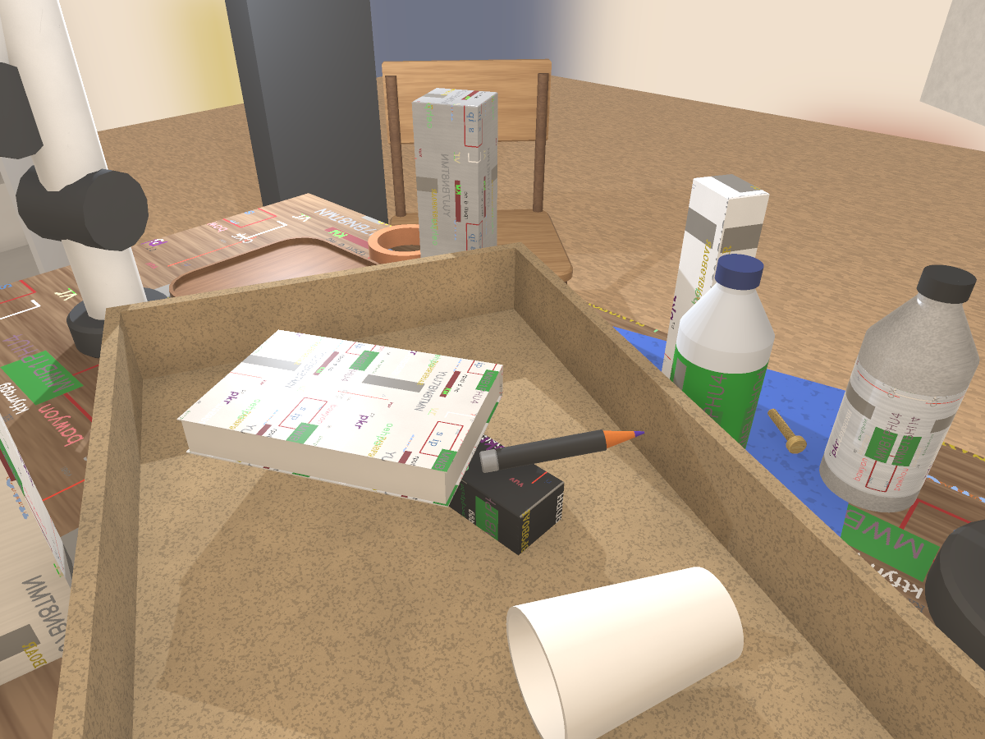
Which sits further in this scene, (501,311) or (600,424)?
(501,311)

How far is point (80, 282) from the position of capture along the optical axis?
66.1cm

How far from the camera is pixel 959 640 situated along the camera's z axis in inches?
16.13

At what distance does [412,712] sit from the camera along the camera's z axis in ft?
1.258

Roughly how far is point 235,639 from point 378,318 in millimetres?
363

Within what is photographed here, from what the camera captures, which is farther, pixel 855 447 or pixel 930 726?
pixel 855 447

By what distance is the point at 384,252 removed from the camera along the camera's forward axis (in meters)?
0.841

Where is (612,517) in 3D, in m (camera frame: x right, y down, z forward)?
(0.087, 0.107, 0.506)

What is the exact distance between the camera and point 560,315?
658 millimetres

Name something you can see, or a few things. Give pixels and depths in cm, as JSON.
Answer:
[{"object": "book", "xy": [350, 415], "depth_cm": 49.3}, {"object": "bottle", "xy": [726, 346], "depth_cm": 47.7}]

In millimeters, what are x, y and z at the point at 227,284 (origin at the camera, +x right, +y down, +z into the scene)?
(-309, -99, 815)

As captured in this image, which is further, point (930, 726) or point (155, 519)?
point (155, 519)

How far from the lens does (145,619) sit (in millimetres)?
433

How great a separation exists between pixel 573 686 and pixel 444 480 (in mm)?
159

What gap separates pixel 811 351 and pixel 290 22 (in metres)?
1.747

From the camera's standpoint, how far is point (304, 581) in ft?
1.500

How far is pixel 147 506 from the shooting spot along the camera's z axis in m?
0.514

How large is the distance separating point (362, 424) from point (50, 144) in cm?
37.7
